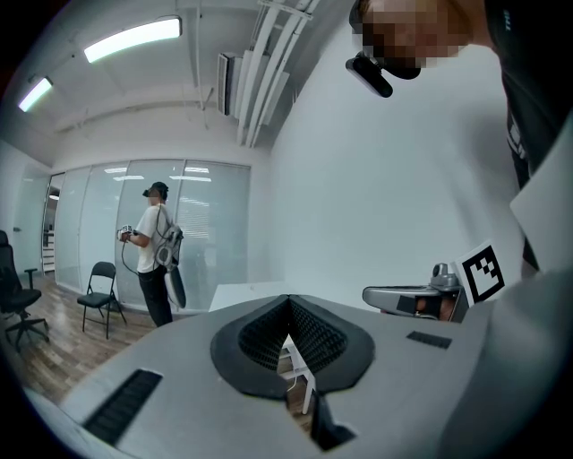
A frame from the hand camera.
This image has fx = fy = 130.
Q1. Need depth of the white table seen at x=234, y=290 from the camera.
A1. It's roughly 93.4 cm from the lens.

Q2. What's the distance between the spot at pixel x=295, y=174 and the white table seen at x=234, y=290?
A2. Somewhere around 110.4 cm.

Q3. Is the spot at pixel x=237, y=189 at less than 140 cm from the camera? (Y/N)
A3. N

